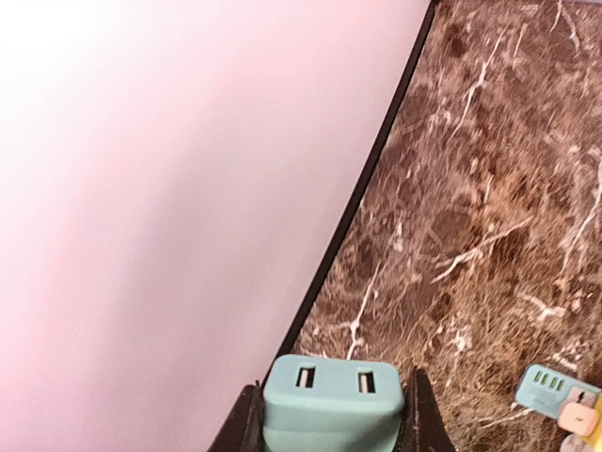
Prompt: How far away from the viewer does the teal plug block at (331, 404) sit?
A: 15 cm
B: 60 cm
C: 30 cm
D: 7 cm
Response: D

Prompt: Guess how far point (475, 20) is from the lens.
A: 52 cm
B: 36 cm
C: 17 cm
D: 25 cm
Response: A

Prompt: Tell me which of point (337, 225) and point (31, 378) is more distant from the lens.
A: point (31, 378)
B: point (337, 225)
Response: B

Prompt: Looking at this photo, would you say point (198, 190) is nearer to the camera than point (306, 283)?
A: No
B: Yes
Response: B

Prompt: In the actual world, the teal plug block at (331, 404) is how far from point (31, 378)?
A: 27 cm
B: 40 cm
Response: B

Prompt: Is the gap between the camera and point (169, 305) smaller than 90 cm?
A: No
B: Yes
Response: B

Prompt: Estimate the distance from the camera to point (149, 113).
A: 68 cm
B: 31 cm
Response: B

